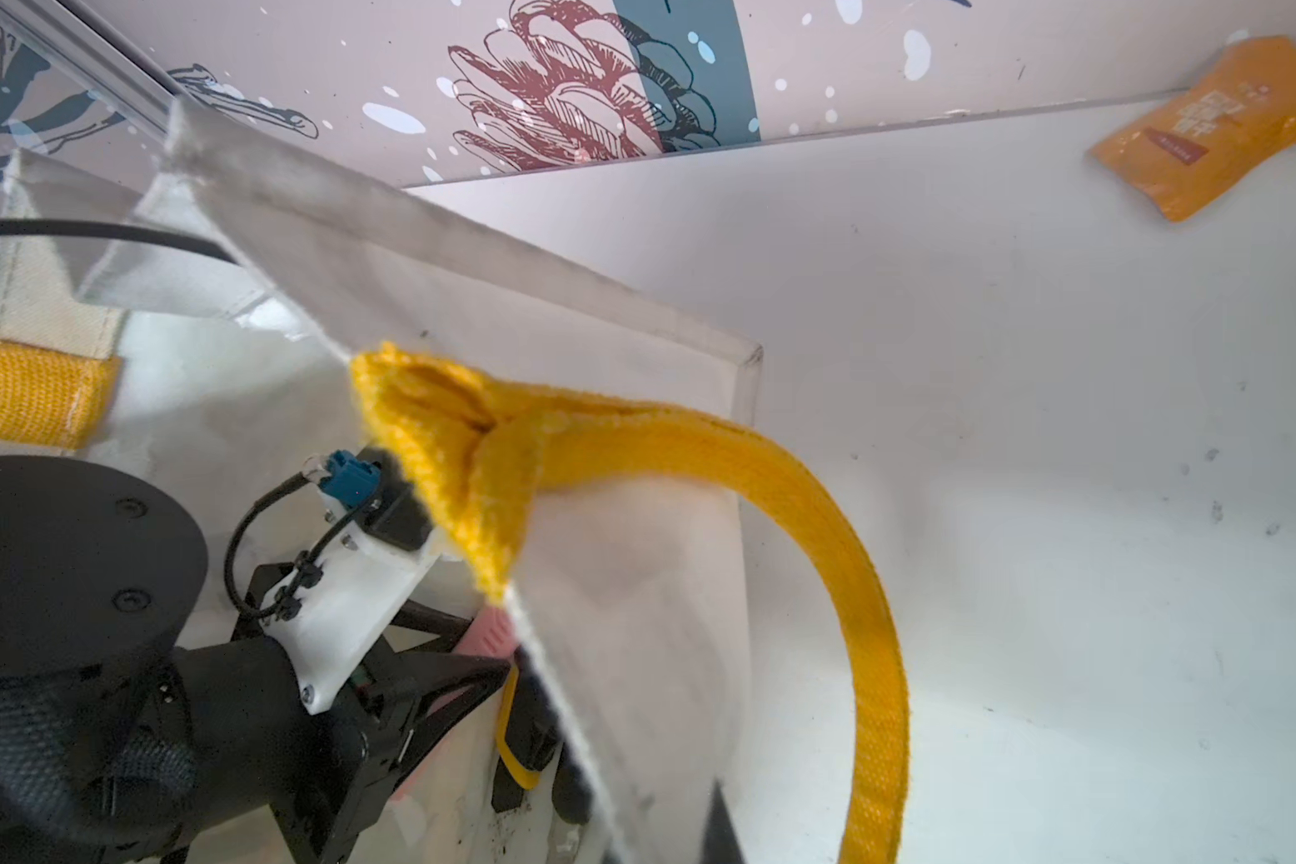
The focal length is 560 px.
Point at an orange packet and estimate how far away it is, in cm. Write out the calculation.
Position in the image: (1271, 96)
Opposite edges: (1202, 78), (1254, 166)
Size in pixels = sqrt((1254 - 1202)**2 + (166 - 78)**2) = 102 px
True size ~ 5.2 cm
Depth = focal length * true size / size in pixels = 560 * 5.2 / 102 = 28.5 cm
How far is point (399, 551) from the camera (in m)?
0.198
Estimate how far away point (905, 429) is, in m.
0.304
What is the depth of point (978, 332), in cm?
30.8
